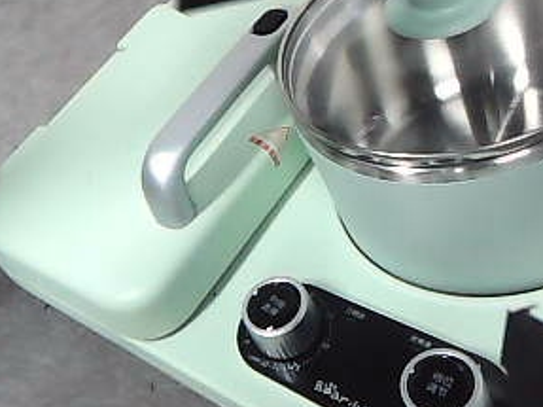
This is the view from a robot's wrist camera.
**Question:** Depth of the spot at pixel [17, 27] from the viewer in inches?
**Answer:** 31.9 inches

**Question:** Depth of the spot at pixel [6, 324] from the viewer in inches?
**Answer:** 22.0 inches

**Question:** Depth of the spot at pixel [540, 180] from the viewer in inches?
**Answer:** 13.2 inches

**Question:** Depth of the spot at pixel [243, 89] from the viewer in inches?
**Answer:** 17.4 inches

